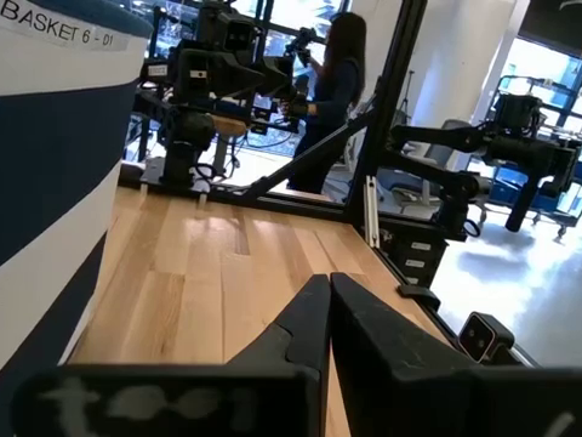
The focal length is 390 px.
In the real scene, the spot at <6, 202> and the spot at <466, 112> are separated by 3711 millimeters, point to point.
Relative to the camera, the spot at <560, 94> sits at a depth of 3780 millimeters.
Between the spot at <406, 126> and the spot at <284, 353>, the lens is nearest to the spot at <284, 353>.
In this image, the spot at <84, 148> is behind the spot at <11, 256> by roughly 50 millimeters.
